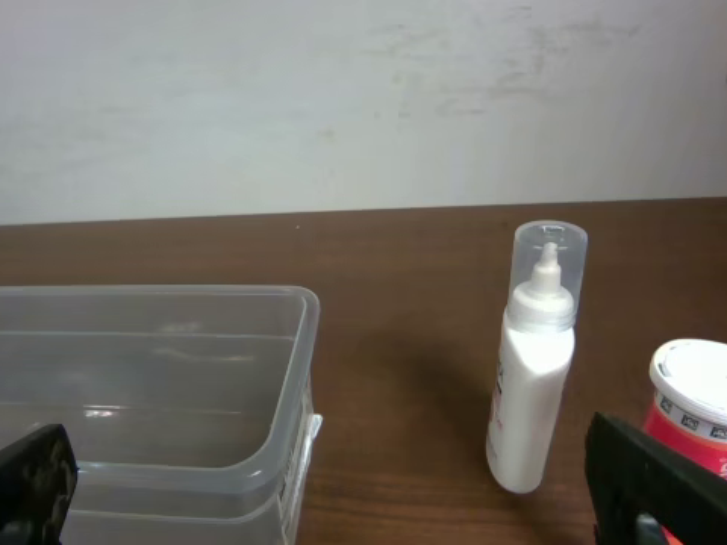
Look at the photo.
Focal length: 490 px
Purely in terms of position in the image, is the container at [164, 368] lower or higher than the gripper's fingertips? Higher
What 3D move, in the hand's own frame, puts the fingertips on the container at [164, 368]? Left: 95 millimeters, then down: 119 millimeters, then forward: 191 millimeters
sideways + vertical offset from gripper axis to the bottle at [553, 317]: Right: 108 millimeters, then down: 38 millimeters
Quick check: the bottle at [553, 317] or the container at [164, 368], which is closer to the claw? The bottle
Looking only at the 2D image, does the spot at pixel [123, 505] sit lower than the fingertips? Yes
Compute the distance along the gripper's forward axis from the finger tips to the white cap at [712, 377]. 82 millimeters
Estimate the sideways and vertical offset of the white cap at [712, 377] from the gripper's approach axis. Right: 154 millimeters, then down: 44 millimeters
